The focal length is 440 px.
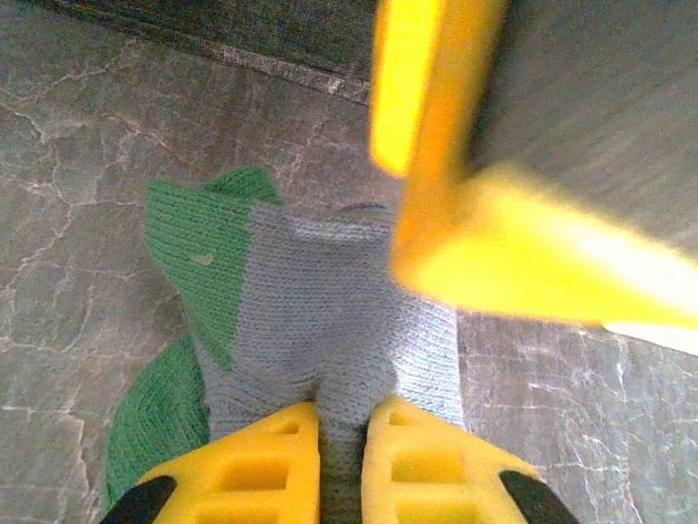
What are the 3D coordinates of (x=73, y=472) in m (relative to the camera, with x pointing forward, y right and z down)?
(0.100, -0.064, 0.049)

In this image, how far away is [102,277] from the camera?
0.388ft

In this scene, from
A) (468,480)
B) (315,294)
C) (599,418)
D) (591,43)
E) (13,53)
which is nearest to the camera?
(591,43)

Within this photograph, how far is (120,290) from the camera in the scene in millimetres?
119

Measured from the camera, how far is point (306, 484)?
0.061 metres

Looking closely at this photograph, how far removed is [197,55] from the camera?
15.9cm

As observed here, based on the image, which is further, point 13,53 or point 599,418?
point 599,418

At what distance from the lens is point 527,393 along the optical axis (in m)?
0.153

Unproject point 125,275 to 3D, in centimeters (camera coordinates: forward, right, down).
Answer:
(12.1, -6.3, 0.4)

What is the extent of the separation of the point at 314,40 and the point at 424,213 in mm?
129

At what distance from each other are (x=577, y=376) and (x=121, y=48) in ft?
0.666

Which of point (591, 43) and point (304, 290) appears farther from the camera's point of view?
point (304, 290)

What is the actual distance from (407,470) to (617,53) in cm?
6.4

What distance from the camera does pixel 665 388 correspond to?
17.8 centimetres

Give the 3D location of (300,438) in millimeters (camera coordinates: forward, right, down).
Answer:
(74, -8, 30)

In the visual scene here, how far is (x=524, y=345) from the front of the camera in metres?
0.161

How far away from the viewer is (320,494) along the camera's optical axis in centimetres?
7.2

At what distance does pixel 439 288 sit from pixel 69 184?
117 mm

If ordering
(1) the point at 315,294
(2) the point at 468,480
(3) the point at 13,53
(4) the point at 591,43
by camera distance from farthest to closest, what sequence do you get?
(3) the point at 13,53 > (1) the point at 315,294 > (2) the point at 468,480 > (4) the point at 591,43

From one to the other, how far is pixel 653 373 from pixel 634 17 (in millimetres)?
197

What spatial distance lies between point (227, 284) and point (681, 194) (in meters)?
0.074

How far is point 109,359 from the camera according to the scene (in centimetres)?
11.1
